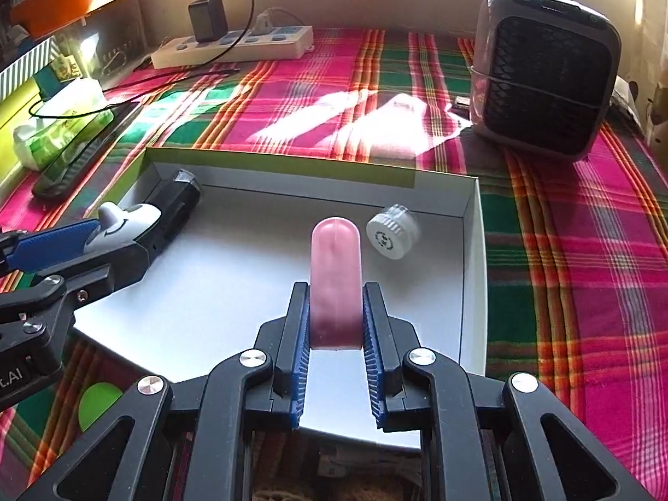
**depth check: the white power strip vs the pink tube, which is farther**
the white power strip

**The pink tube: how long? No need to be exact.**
5 cm

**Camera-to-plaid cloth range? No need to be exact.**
15 cm

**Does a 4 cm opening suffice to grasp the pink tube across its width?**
yes

